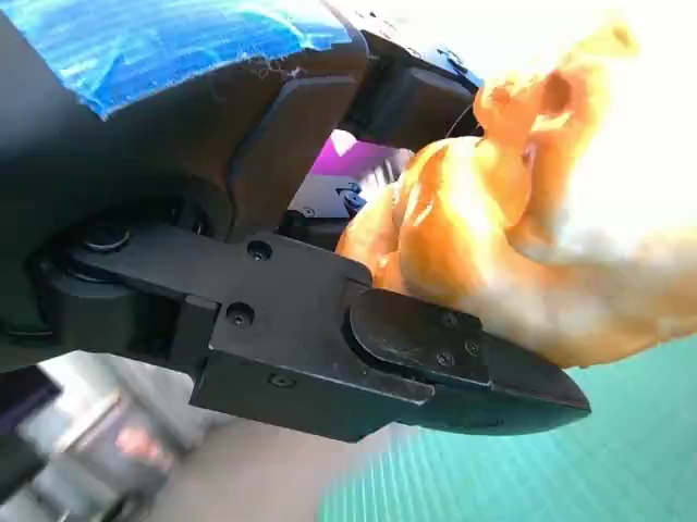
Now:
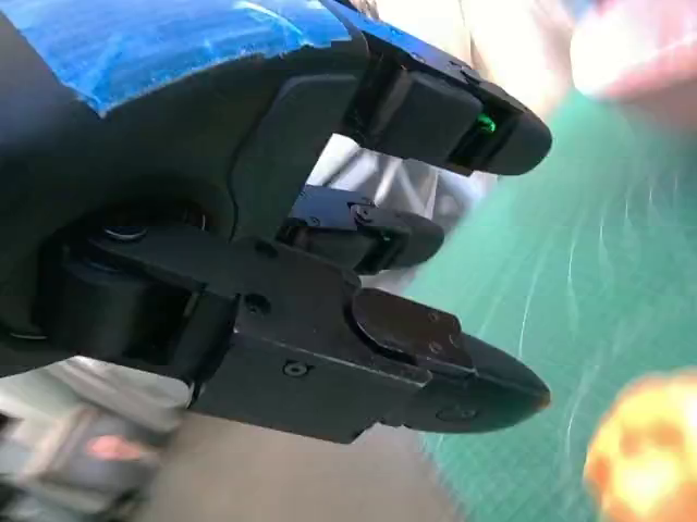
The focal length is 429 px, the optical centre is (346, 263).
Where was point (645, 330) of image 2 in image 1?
out of view
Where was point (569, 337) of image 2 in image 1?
out of view
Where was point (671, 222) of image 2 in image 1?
out of view
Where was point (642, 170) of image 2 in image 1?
out of view
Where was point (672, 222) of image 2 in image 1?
out of view
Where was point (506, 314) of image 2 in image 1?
out of view
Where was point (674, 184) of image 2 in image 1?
out of view
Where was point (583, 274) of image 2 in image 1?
out of view
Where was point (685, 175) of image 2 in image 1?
out of view
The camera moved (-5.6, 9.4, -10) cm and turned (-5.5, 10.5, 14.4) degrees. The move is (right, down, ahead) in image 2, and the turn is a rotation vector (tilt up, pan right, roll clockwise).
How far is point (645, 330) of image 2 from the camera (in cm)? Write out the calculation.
Match in image 1: out of view, so can't triangulate
Depth: about 23.1 cm
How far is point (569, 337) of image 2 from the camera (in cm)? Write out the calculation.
Match in image 1: out of view, so can't triangulate
Depth: about 26.6 cm
